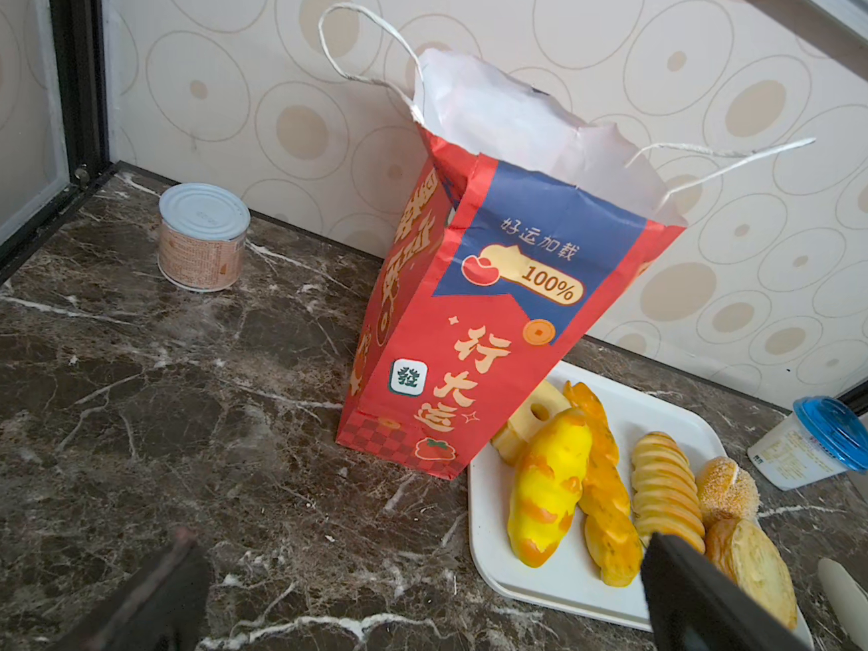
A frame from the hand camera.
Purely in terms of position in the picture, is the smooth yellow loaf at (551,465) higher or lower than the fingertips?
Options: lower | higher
higher
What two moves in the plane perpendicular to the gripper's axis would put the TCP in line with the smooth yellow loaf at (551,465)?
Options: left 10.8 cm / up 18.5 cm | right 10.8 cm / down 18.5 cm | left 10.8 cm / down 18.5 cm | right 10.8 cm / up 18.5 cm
right 10.8 cm / down 18.5 cm
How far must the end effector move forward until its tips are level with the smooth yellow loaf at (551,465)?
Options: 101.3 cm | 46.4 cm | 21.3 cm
21.3 cm
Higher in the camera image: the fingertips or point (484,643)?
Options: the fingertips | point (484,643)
the fingertips
